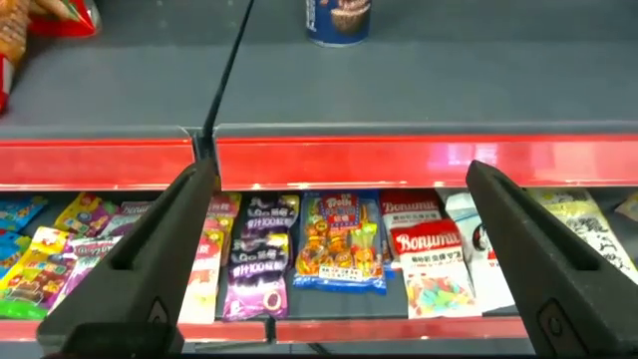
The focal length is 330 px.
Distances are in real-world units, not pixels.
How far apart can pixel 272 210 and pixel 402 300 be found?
0.966 feet

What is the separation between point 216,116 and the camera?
0.255 m

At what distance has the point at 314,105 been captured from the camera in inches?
9.80

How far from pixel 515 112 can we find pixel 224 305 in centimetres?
49.6

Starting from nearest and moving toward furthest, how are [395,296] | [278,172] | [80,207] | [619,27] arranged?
[278,172] < [619,27] < [395,296] < [80,207]

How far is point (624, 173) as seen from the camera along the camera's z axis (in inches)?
9.34

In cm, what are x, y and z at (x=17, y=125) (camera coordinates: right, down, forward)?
(-22.4, -4.6, 24.3)

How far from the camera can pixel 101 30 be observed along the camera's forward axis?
35.7 centimetres

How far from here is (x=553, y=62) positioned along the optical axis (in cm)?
29.2

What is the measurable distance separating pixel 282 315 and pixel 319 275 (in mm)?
87

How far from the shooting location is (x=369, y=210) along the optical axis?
638 millimetres

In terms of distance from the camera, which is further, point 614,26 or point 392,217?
point 392,217

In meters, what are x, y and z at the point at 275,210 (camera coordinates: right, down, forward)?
(-0.083, 0.049, 0.657)

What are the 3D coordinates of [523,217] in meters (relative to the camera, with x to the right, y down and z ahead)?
(0.060, 0.009, 0.094)

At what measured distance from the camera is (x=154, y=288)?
7.8 cm

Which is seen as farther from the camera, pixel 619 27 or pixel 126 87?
pixel 619 27

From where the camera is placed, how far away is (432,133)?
0.232 meters

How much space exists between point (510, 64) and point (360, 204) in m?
0.393

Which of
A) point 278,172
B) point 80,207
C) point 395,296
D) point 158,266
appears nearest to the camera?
point 158,266

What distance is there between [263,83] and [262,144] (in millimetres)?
70

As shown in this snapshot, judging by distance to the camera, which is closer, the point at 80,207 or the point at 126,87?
the point at 126,87

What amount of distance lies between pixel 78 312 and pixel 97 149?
0.697 feet

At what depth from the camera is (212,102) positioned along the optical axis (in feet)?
0.841
